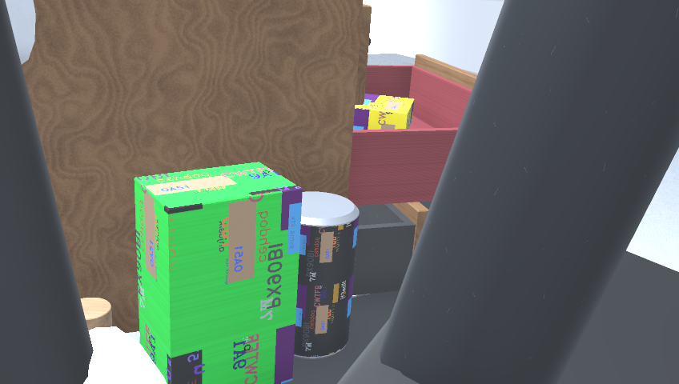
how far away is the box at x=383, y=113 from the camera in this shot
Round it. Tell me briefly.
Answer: Estimated at 0.82 meters.
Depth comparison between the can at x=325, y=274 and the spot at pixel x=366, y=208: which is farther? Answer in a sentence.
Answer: That would be the spot at pixel x=366, y=208.
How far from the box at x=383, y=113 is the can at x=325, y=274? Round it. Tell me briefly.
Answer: Roughly 0.34 meters in a straight line.
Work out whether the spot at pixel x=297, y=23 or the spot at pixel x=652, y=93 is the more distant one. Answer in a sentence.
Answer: The farther one is the spot at pixel x=297, y=23.
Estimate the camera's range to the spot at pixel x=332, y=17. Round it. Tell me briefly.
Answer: Depth: 0.53 meters.
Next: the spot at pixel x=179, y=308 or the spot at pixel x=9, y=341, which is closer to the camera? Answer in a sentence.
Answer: The spot at pixel x=9, y=341 is closer.
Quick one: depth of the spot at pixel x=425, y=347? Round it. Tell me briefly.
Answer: 0.29 meters, roughly.
